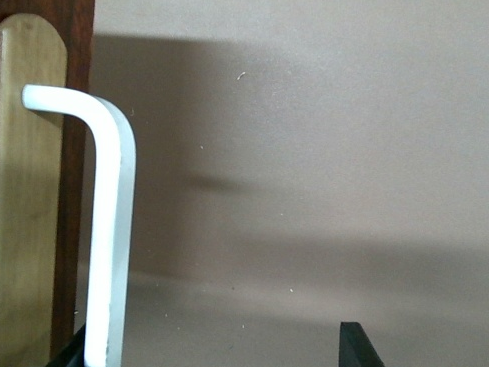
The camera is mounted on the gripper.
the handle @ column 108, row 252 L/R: Left.
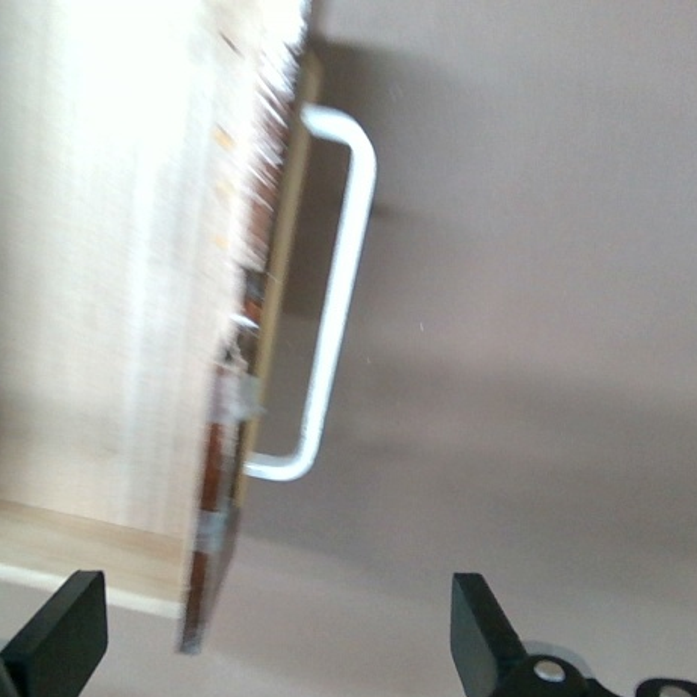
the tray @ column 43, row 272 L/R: Left.
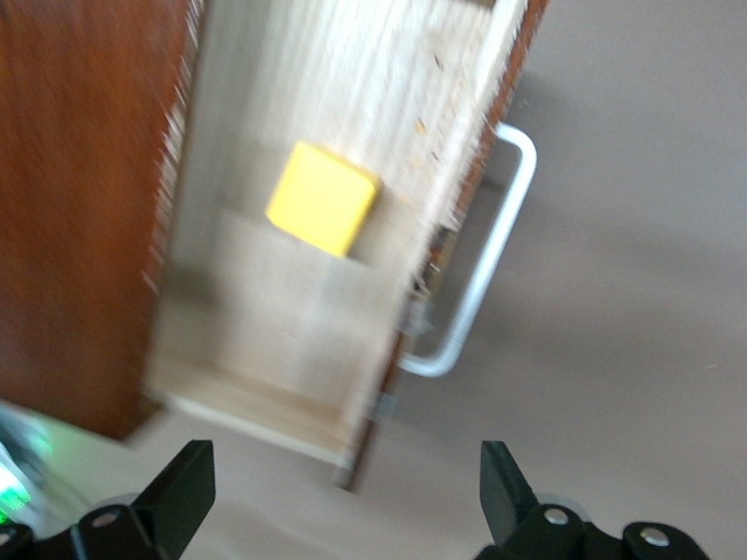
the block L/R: Left.
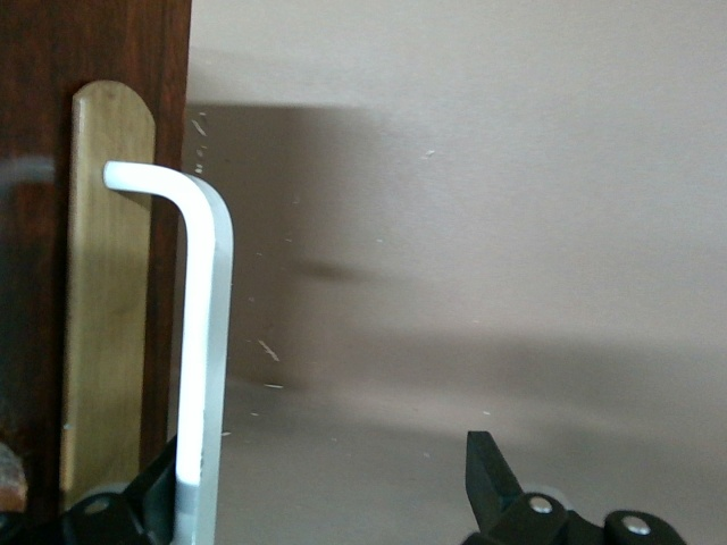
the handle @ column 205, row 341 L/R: Left.
